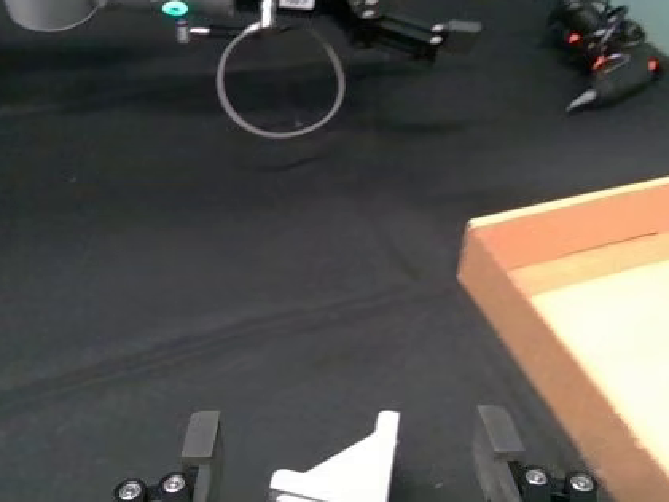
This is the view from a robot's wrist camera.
- What's the range from the camera to the spot seen at x=338, y=485 in meters?
= 0.221
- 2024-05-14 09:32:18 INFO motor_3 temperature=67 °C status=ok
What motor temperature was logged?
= 67 °C
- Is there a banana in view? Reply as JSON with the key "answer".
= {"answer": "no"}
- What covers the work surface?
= It is covered with a black cloth.
- How far does the camera sit from the point at x=579, y=298 in meters?
= 0.340
- Between the spot seen at x=338, y=485 and the point at x=579, y=298, what's the distance in meters?
= 0.183
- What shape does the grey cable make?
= A round loop
